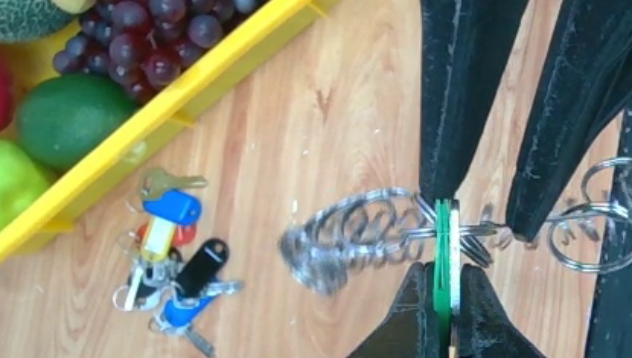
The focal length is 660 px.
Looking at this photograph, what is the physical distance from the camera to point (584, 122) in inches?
4.52

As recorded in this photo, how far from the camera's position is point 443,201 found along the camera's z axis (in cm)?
13.2

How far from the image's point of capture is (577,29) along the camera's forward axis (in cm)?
10.4

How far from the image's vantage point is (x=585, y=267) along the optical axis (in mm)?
391

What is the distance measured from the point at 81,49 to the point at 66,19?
2.4 centimetres

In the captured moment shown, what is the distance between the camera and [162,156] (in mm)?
519

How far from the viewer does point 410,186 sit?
44.2cm

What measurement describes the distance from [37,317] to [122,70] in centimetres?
22.3

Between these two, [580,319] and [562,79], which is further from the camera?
[580,319]

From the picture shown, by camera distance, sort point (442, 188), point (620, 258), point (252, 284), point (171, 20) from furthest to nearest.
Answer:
point (252, 284) > point (171, 20) > point (620, 258) > point (442, 188)

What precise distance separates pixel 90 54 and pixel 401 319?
0.444 metres

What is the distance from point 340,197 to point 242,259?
0.086 m

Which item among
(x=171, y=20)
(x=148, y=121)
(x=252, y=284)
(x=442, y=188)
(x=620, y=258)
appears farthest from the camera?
(x=252, y=284)

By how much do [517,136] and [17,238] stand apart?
0.339 metres

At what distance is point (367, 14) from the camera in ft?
1.518

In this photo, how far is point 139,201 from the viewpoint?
0.523m

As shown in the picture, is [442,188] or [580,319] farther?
[580,319]

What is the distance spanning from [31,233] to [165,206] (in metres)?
0.086

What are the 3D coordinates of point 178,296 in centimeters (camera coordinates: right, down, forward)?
(-9.4, 8.4, 49.6)

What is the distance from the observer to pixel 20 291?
0.561 m

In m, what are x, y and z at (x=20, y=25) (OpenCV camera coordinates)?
(-0.191, -0.102, 0.488)

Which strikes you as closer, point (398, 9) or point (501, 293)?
point (501, 293)

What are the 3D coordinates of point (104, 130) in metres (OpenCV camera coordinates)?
(-0.136, -0.032, 0.476)
